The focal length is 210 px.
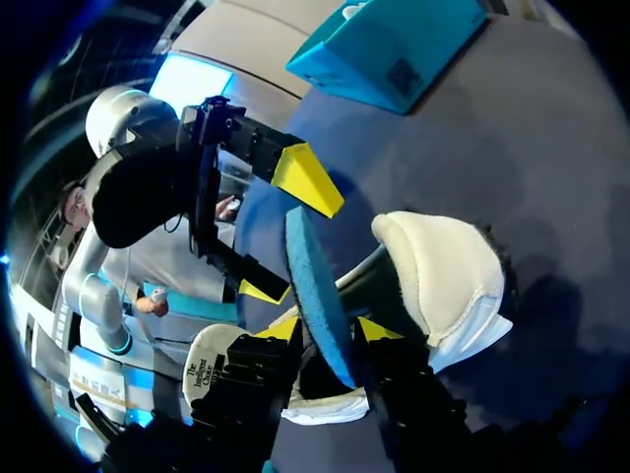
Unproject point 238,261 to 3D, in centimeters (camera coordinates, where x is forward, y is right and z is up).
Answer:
(15.7, -7.3, -1.6)

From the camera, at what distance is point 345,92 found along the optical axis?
1.016ft

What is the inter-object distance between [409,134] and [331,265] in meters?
0.198

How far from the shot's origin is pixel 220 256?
0.153m

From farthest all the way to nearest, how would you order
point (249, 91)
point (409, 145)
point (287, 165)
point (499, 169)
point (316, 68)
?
1. point (249, 91)
2. point (316, 68)
3. point (409, 145)
4. point (499, 169)
5. point (287, 165)

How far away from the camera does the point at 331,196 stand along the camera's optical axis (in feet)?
0.332

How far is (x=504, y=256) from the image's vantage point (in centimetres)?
11.4

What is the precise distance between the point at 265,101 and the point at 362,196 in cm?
169.0

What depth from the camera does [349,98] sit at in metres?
0.335

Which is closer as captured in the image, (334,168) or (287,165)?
(287,165)

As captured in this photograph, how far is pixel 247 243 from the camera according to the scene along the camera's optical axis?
64.0cm

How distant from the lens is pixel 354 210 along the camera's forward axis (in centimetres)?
26.4

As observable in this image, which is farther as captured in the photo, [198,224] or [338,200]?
[198,224]

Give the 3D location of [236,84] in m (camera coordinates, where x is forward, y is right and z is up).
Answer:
(1.182, -0.739, 1.268)

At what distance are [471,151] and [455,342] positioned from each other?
17.5cm

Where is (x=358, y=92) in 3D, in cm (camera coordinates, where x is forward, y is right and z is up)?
(25.6, 4.6, 23.0)

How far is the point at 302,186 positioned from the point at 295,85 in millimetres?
1862

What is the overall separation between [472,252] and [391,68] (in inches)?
9.24

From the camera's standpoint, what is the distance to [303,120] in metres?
0.528

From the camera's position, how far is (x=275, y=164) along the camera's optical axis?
89mm

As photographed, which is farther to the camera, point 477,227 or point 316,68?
point 316,68

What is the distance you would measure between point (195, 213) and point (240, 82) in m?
1.746

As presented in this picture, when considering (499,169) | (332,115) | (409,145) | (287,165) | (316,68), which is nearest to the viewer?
(287,165)
